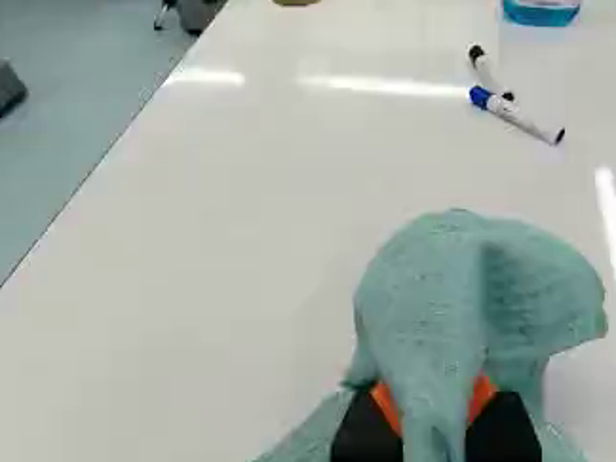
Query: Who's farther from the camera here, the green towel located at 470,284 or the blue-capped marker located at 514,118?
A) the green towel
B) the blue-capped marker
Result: B) the blue-capped marker
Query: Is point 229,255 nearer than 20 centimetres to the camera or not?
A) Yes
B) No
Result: B) No
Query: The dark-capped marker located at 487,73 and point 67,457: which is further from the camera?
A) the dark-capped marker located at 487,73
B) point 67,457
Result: A) the dark-capped marker located at 487,73
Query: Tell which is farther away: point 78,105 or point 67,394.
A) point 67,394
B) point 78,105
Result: B) point 78,105
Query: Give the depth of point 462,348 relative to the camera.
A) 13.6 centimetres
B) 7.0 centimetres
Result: A) 13.6 centimetres
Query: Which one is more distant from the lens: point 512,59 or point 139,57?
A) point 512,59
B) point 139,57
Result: B) point 139,57
